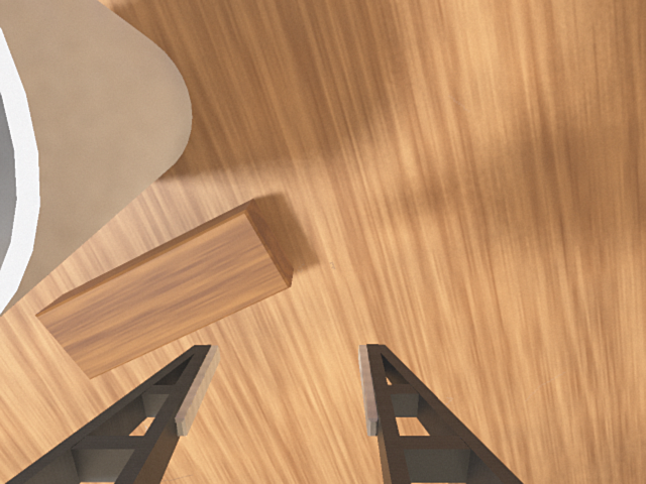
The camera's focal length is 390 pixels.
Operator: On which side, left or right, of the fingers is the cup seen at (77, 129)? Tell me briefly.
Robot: Easy: left.
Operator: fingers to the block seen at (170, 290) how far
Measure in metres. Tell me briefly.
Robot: 0.081m away.
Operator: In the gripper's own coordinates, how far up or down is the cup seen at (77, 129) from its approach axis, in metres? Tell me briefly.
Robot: It's 0.051m up.
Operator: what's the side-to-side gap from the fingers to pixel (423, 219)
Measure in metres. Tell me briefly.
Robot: It's 0.050m right.
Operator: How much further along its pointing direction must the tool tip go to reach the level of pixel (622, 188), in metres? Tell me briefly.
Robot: Approximately 0.085m.
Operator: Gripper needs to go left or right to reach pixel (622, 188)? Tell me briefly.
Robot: Right.
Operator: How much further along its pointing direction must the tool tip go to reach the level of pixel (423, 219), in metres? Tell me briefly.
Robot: Close to 0.083m.
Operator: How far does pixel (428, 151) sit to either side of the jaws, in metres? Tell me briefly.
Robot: Best guess: 0.049m right.
